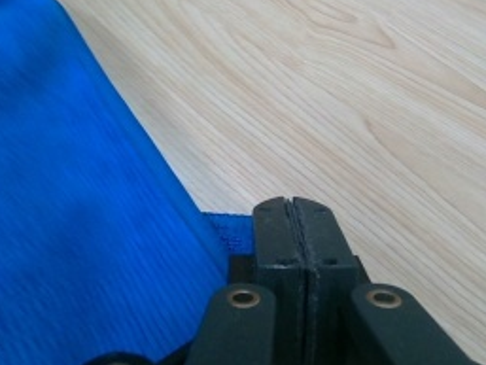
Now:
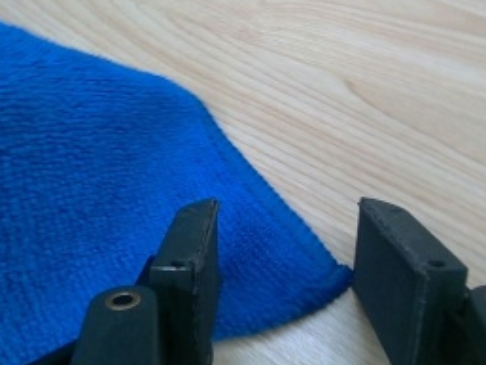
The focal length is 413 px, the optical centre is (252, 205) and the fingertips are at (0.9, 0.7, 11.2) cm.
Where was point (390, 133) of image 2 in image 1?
[392, 170]
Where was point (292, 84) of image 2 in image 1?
[322, 113]
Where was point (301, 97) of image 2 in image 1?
[328, 126]
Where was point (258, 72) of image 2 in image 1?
[296, 97]
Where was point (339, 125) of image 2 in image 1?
[354, 155]
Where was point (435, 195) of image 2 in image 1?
[416, 226]
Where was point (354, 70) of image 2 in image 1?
[373, 112]
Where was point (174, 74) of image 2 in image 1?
[227, 83]
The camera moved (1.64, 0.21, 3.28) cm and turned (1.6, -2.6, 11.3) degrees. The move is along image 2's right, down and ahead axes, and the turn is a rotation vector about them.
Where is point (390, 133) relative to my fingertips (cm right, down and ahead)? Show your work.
Match in image 1: (392, 170)
Lens distortion: small
Corrected for the turn = (392, 170) rotated by (-1.6, 2.6, -11.3) degrees = (404, 152)
Disparity in y = 152 - 133 = 19 px
Pixels from centre = 152 - 205 = -53 px
Depth = (focal length * move down - pixels from centre * move ahead) / disparity = (413 * 0.21 - (-53) * 3.28) / 19 = (86.73 - (-173.84)) / 19 = 260.57 / 19 = 13.7 cm
Right of the camera = (x - centre x) * depth / focal length = (390 - 252) * 13.7 / 413 = 4.6 cm
Down from the camera = (y - centre y) * depth / focal length = (133 - 205) * 13.7 / 413 = -2.4 cm
From the fingertips = (right, down, depth) - fingertips = (4.6, -2.4, 13.7) - (0.9, 0.7, 11.2) = (3.7, -3.1, 2.5) cm
If I closed now, would that point be between the fingertips? no
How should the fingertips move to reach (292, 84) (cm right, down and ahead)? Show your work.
Match in image 1: (322, 113)
Lens distortion: small
Corrected for the turn = (322, 113) rotated by (-1.6, 2.6, -11.3) degrees = (322, 111)
Disparity in x = 322 - 292 = 30 px
Pixels from centre = 322 - 252 = 70 px
Depth = (focal length * move right - pixels from centre * move ahead) / disparity = (413 * 1.64 - 70 * 3.28) / 30 = (677.32 - 229.6) / 30 = 447.72 / 30 = 14.9 cm
Right of the camera = (x - centre x) * depth / focal length = (292 - 252) * 14.9 / 413 = 1.4 cm
Down from the camera = (y - centre y) * depth / focal length = (84 - 205) * 14.9 / 413 = -4.4 cm
From the fingertips = (right, down, depth) - fingertips = (1.4, -4.4, 14.9) - (0.9, 0.7, 11.2) = (0.5, -5.1, 3.7) cm
If I closed now, would that point be between the fingertips? no
